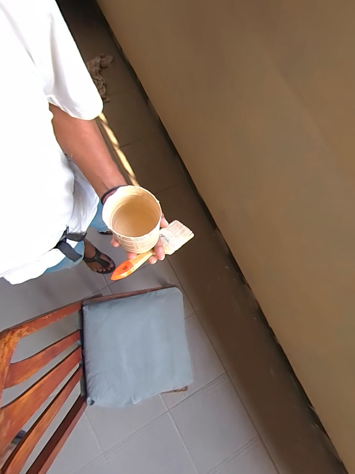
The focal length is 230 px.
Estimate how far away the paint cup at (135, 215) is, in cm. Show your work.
Opposite edges: (134, 185), (135, 253)
Actual size parallel to the image plane ≈ 12.4 cm
Size in pixels = √((135 − 134)² + (253 − 185)²) = 68 px
Distance from the camera = focal length × actual size / size in pixels = 230 × 12.4 / 68 = 41.9 cm
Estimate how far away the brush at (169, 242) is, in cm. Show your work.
Opposite edges: (113, 280), (182, 223)
Actual size parallel to the image plane ≈ 19.2 cm
Size in pixels = √((182 − 113)² + (280 − 223)²) = 89 px
Distance from the camera = focal length × actual size / size in pixels = 230 × 19.2 / 89 = 49.6 cm
